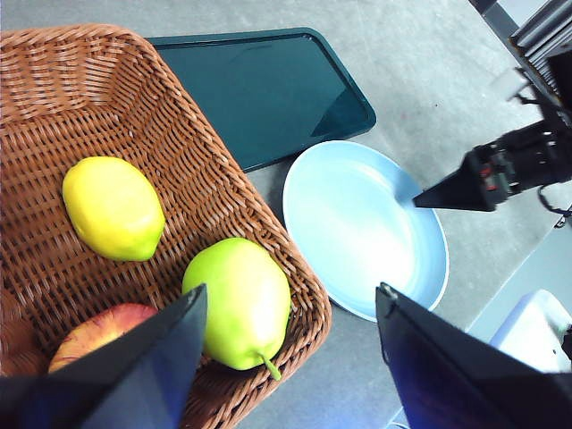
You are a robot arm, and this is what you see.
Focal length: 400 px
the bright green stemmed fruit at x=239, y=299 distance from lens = 24.7 centimetres
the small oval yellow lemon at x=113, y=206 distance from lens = 25.5 centimetres
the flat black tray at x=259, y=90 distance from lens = 44.7 centimetres
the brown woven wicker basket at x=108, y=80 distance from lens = 33.7 centimetres
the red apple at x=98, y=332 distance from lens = 21.5 centimetres
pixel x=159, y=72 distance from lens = 31.8 centimetres
